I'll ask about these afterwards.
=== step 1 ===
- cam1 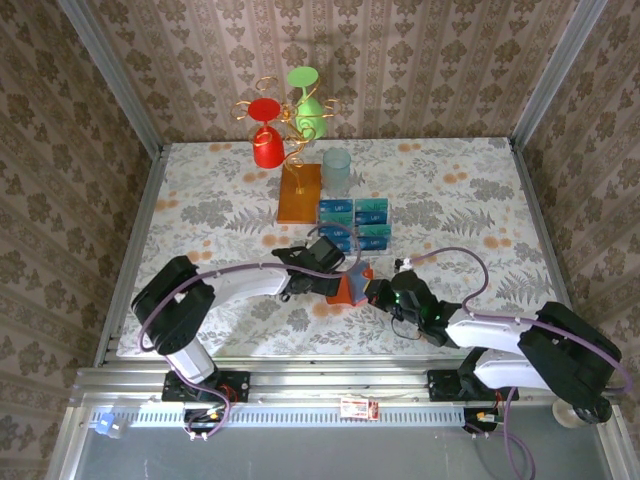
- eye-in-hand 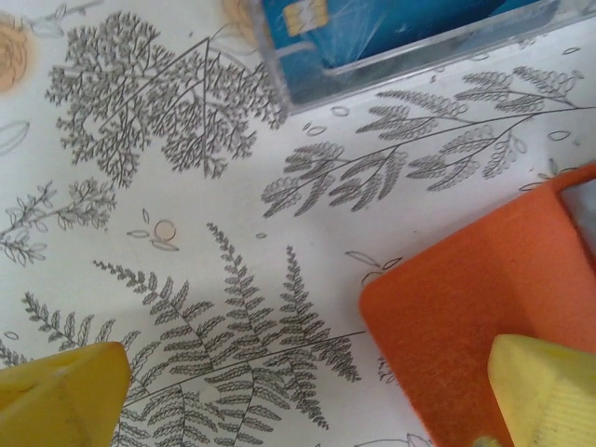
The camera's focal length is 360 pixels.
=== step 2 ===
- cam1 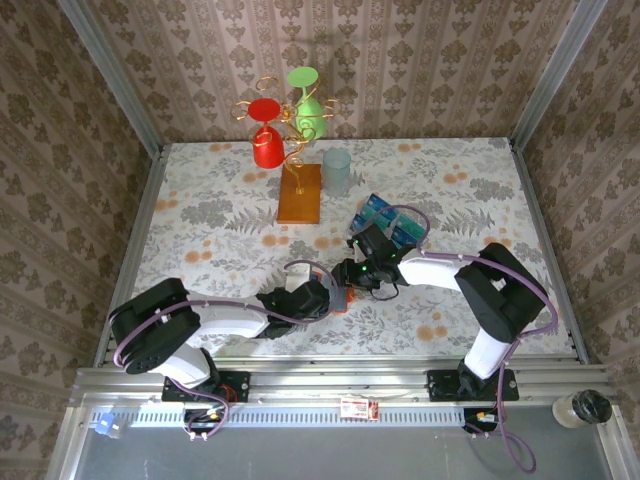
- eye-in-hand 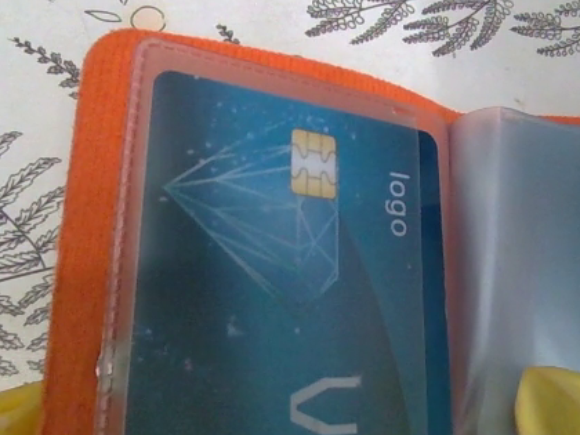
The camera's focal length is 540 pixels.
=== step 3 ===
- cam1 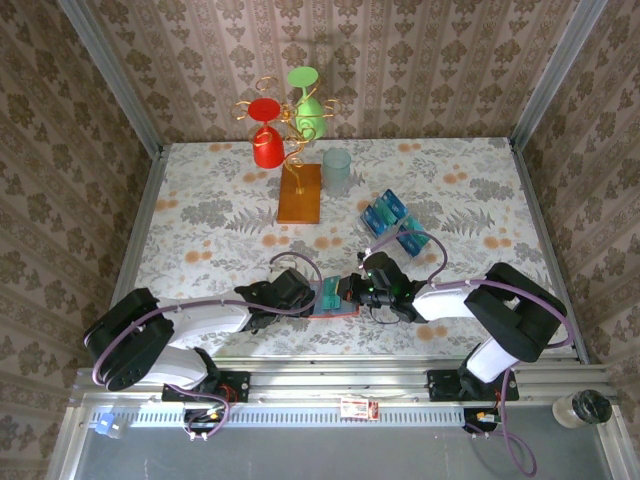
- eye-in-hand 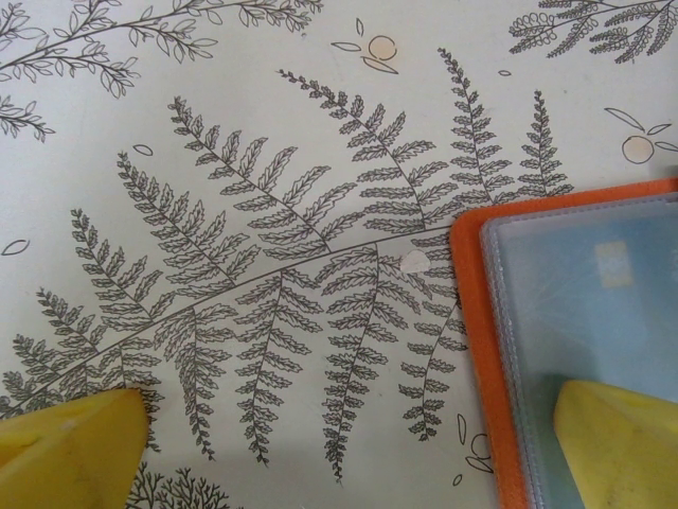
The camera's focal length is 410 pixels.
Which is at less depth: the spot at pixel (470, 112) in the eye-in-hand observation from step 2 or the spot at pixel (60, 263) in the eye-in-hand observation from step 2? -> The spot at pixel (60, 263) in the eye-in-hand observation from step 2, by the look of it.
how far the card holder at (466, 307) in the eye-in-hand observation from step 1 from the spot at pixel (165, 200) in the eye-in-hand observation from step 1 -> Somewhere around 10.5 centimeters.
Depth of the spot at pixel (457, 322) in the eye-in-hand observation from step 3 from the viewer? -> Somewhere near 10.2 centimeters.
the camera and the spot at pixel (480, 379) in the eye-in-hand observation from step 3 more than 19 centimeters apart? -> no
